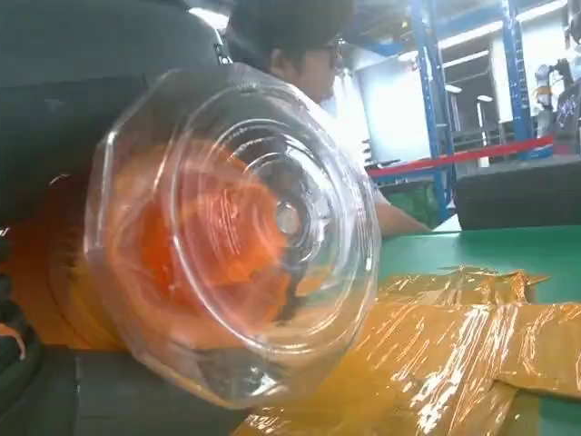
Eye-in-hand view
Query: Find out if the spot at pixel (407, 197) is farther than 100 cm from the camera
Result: Yes
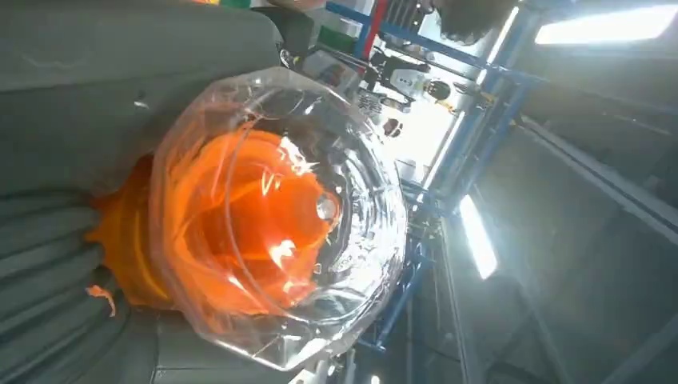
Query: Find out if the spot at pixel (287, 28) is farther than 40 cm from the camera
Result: Yes
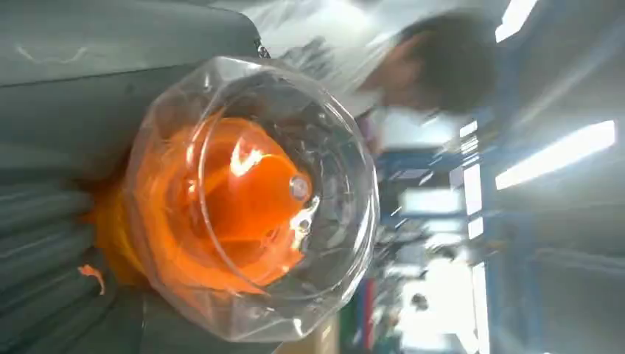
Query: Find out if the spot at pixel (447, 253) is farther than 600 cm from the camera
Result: No
